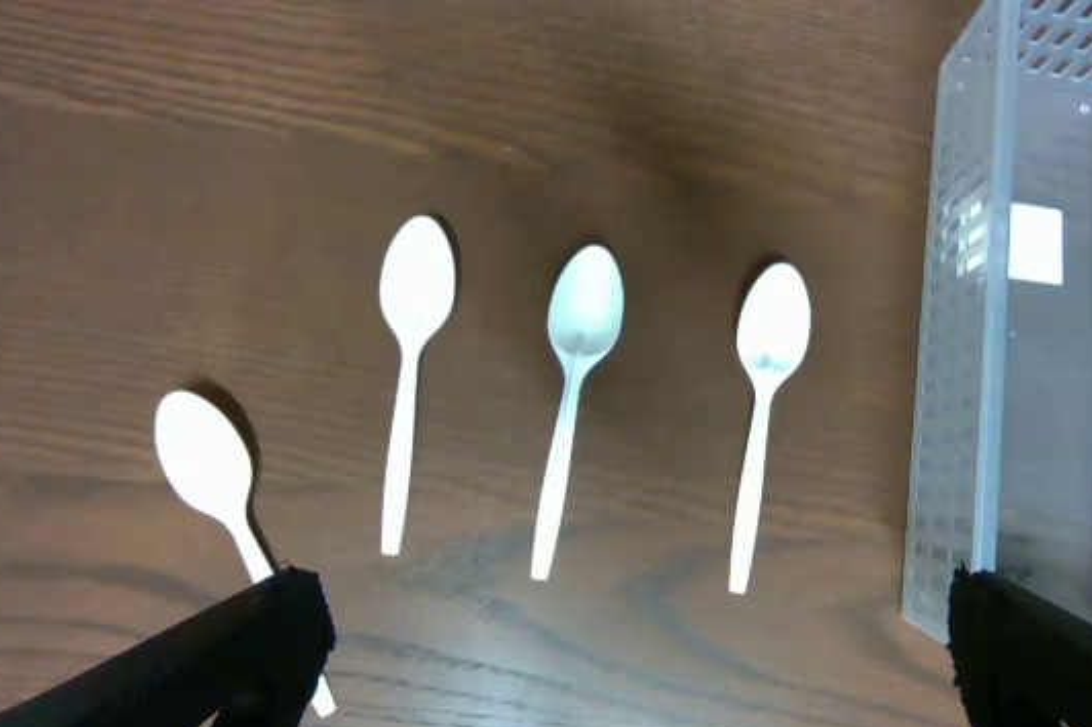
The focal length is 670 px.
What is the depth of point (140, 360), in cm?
33.2
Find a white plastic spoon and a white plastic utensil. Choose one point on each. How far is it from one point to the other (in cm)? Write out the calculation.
White plastic spoon: pixel (774, 315), depth ≈ 34.5 cm
White plastic utensil: pixel (204, 454), depth ≈ 31.8 cm
Gap across the image ≈ 28.8 cm
Depth gap = 34.5 - 31.8 = 2.7 cm
Total distance = √(gap across the image² + depth gap²) = √(28.8² + 2.7²) = 28.9 cm
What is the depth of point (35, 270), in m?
0.337
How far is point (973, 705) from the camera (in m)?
0.089
